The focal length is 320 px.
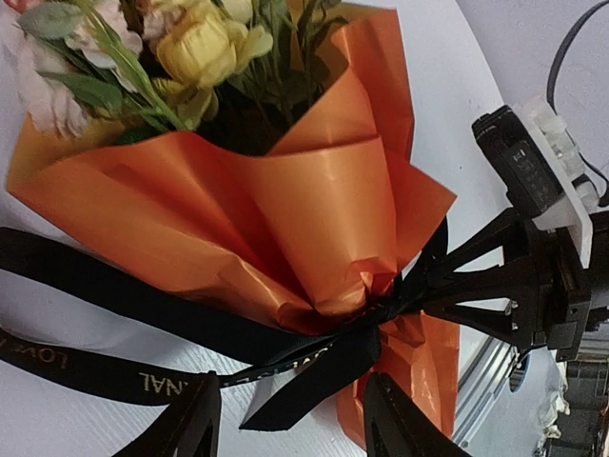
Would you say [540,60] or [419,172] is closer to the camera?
[419,172]

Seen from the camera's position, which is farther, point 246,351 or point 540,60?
point 540,60

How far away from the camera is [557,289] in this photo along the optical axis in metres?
0.133

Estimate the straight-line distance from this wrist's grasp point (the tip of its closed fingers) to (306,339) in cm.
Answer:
6.2

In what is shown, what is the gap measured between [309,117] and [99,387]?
0.175 m

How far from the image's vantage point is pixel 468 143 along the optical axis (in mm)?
373

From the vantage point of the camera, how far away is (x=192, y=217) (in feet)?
0.433

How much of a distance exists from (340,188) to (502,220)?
0.132m

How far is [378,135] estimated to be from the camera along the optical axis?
0.434ft

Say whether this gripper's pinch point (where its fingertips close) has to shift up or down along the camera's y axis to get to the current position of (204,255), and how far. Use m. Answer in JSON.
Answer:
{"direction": "up", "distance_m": 0.038}

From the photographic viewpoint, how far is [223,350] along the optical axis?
0.501 ft

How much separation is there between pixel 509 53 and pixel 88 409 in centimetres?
71.8

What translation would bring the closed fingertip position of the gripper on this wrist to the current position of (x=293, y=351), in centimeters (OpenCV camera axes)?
(-0.2, 1.4, 6.2)

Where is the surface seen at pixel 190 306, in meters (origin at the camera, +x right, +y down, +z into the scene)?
(-0.051, 0.041, 0.148)

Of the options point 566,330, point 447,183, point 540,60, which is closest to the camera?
point 566,330

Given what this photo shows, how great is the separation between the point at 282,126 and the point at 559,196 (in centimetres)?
14.7

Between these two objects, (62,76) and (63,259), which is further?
(63,259)

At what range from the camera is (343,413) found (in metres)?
0.186

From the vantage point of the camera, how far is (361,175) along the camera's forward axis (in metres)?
0.125

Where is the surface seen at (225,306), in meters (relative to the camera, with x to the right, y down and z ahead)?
(-0.034, 0.040, 0.148)

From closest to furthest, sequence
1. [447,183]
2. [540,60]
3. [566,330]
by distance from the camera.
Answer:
1. [566,330]
2. [447,183]
3. [540,60]

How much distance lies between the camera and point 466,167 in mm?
362

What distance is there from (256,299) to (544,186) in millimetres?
143

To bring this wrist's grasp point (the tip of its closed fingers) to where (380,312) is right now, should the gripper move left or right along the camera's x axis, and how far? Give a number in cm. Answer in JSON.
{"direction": "right", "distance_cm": 4.5}

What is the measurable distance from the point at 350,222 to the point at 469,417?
0.362 m

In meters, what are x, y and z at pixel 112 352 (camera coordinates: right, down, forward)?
(-0.105, 0.074, 0.154)

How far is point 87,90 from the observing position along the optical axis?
0.355ft
